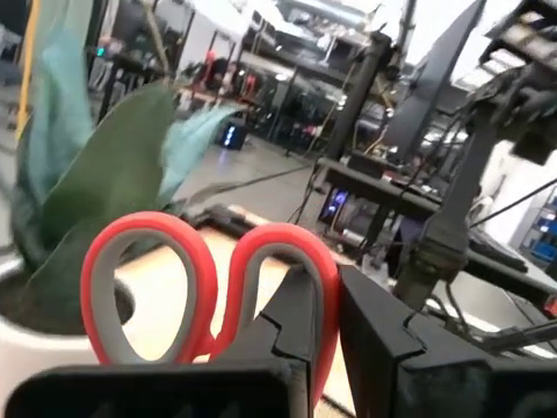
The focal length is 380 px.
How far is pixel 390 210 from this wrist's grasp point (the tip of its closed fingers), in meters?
1.015

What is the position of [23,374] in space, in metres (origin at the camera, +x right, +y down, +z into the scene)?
(-0.137, 0.089, 0.202)

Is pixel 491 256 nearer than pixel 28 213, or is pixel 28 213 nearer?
pixel 28 213

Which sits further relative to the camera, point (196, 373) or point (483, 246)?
point (483, 246)

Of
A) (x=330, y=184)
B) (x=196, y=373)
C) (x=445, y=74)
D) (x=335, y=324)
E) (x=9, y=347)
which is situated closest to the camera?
(x=196, y=373)

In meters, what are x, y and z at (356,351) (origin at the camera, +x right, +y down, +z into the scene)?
(0.017, 0.030, 0.078)

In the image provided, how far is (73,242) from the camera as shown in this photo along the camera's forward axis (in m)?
0.196

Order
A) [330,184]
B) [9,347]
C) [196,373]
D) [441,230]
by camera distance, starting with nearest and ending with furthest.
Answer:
[196,373]
[9,347]
[441,230]
[330,184]

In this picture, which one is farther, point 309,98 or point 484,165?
point 309,98

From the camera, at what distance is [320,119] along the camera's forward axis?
578.4cm

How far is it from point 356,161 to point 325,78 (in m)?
4.884

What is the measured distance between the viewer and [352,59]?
18.090ft

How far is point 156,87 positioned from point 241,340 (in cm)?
11.3

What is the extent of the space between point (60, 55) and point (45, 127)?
60 mm

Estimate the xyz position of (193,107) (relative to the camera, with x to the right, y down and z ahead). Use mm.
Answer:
(-1175, -1404, 5236)

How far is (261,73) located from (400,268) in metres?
5.440

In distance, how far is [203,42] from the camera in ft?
17.262

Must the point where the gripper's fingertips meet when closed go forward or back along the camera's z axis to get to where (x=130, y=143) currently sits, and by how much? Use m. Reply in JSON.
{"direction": "forward", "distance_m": 0.052}

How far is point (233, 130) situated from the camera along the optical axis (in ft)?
19.614

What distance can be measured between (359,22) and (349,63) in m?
0.559

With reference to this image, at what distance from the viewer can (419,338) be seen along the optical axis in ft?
0.205

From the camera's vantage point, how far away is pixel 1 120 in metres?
3.343

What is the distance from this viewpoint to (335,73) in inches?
219.63

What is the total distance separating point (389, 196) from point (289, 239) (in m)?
0.994

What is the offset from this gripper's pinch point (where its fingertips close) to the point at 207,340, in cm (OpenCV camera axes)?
(-3.4, 2.0, 0.4)

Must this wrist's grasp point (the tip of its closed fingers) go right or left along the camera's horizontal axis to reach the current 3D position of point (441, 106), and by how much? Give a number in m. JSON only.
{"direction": "right", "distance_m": 0.407}

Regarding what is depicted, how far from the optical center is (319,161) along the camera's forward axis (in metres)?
1.142
